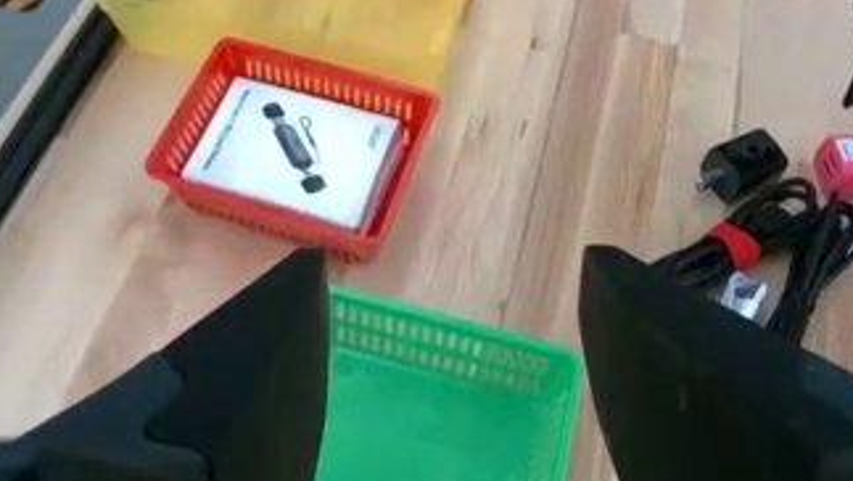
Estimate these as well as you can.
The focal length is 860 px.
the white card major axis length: 0.117 m
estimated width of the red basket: 0.151 m
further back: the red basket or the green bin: The red basket
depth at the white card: 0.535 m
